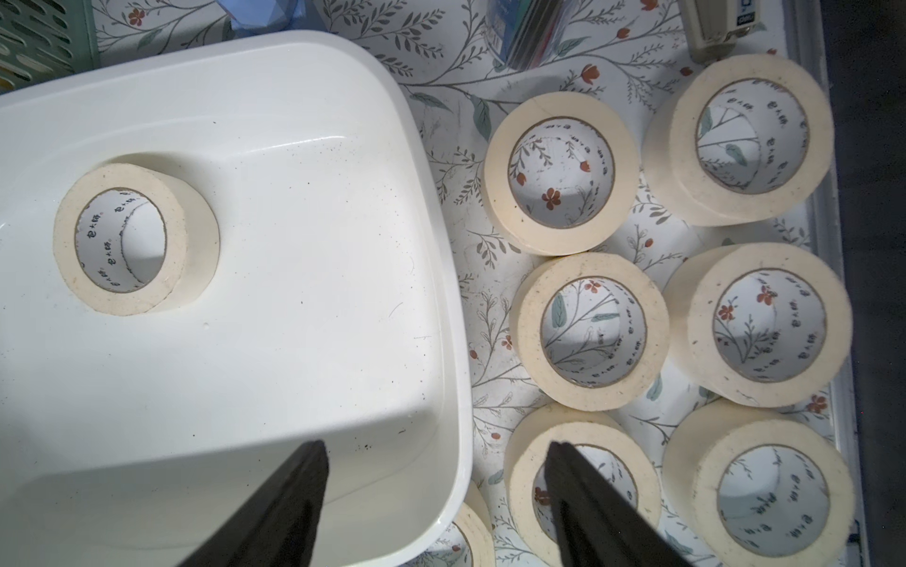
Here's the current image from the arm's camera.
Tell me the sideways offset of the roll at (561, 162) relative to the end effector.
Answer: right 4.1 inches
Figure out if the end effector must move up or down in its own image frame to point at the roll at (561, 162).
Answer: up
how much further does the gripper need to advance to be level with the roll at (561, 162)
Answer: ~9.2 inches
